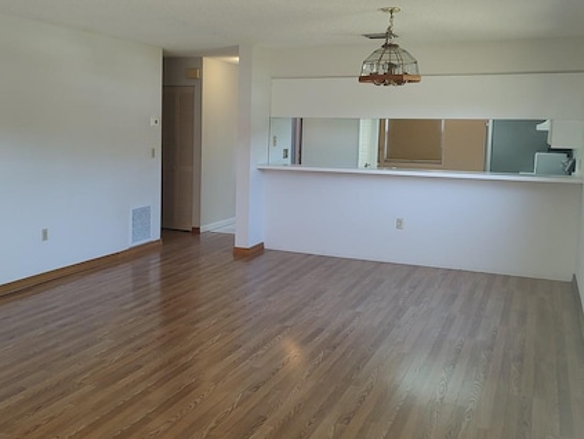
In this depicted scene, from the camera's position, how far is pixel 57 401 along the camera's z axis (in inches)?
119

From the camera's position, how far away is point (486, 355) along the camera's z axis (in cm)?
391

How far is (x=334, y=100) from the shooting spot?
652 centimetres

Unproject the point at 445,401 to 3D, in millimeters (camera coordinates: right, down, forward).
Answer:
(803, 957, 3239)

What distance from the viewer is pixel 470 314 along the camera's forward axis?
479 centimetres

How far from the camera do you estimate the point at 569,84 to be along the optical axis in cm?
567

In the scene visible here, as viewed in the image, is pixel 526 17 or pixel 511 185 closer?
pixel 526 17

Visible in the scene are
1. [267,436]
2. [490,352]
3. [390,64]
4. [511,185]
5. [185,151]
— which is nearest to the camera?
[267,436]

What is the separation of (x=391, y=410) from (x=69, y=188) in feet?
12.3

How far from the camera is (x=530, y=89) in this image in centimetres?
578

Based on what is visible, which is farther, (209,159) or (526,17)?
(209,159)

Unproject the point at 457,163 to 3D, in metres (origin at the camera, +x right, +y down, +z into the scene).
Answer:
(1.75, -0.60, 6.35)

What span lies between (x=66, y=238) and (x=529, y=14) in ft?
14.6

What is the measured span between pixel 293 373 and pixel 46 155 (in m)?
3.14

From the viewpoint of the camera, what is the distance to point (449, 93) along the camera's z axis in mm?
6049

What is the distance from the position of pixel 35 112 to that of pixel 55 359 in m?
2.43

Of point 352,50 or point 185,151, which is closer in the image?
point 352,50

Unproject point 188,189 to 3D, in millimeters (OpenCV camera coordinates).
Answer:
(-1442, -414, 7973)

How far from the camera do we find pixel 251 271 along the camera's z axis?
595 cm

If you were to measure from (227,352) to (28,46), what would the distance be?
3.17 metres

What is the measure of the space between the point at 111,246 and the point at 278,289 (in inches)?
79.0

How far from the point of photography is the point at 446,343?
4.11 meters

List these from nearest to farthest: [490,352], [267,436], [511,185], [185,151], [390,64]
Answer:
[267,436] < [490,352] < [390,64] < [511,185] < [185,151]
